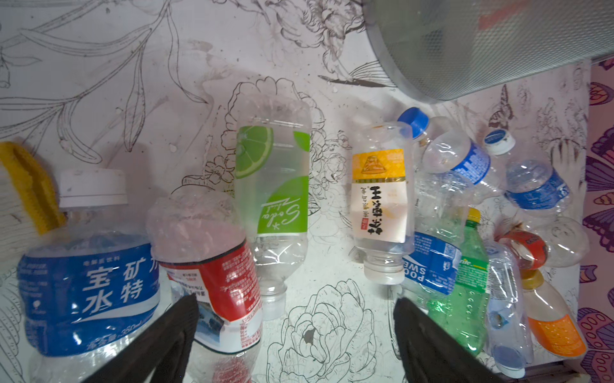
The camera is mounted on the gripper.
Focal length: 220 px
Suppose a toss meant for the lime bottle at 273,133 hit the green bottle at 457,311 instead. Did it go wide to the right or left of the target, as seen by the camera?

right

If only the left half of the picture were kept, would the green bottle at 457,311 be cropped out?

yes

